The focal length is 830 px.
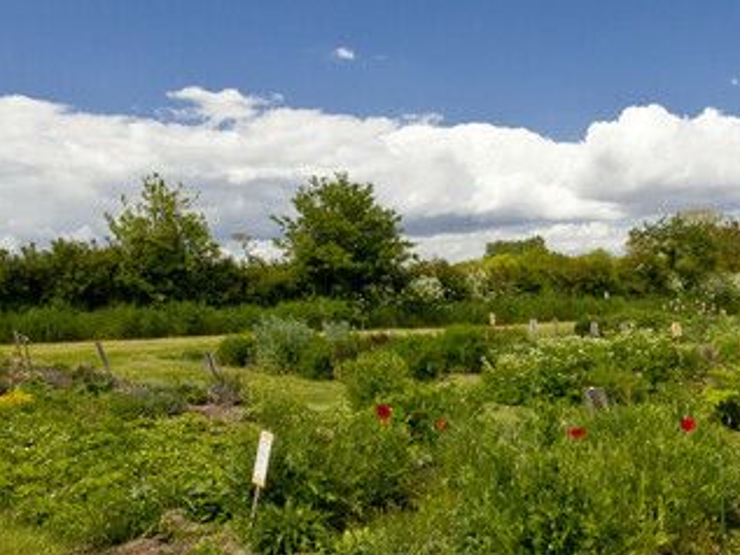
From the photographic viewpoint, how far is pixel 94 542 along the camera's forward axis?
20.2 feet

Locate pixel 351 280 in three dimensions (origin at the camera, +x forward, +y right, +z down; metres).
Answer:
(30.32, -0.58, 0.15)

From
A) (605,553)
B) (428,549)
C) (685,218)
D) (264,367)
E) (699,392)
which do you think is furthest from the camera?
(685,218)

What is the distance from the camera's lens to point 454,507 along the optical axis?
19.5ft

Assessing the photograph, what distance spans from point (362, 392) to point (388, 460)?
3864mm

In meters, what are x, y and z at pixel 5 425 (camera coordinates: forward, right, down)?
(9.49, -3.86, 1.60)

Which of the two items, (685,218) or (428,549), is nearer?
(428,549)

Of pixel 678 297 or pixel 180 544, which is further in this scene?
pixel 678 297

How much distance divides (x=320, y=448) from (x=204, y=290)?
25.3 metres

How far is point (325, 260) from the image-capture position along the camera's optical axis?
94.9 feet

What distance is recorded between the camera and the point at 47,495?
22.9ft

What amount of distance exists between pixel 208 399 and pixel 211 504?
6.65 m

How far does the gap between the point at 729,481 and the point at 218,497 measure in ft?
12.2

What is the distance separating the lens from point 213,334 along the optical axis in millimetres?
28344

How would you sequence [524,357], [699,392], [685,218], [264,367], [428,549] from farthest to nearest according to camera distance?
[685,218] > [264,367] > [524,357] > [699,392] > [428,549]

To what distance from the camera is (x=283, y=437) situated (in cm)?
654

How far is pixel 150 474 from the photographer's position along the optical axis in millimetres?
7259

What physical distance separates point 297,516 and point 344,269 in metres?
24.0

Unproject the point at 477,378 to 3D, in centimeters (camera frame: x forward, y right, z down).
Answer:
(1598, 212, 199)

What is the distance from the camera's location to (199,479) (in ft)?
22.0

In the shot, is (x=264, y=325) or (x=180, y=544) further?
(x=264, y=325)

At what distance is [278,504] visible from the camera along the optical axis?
20.0 ft

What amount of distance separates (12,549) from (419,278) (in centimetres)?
2845
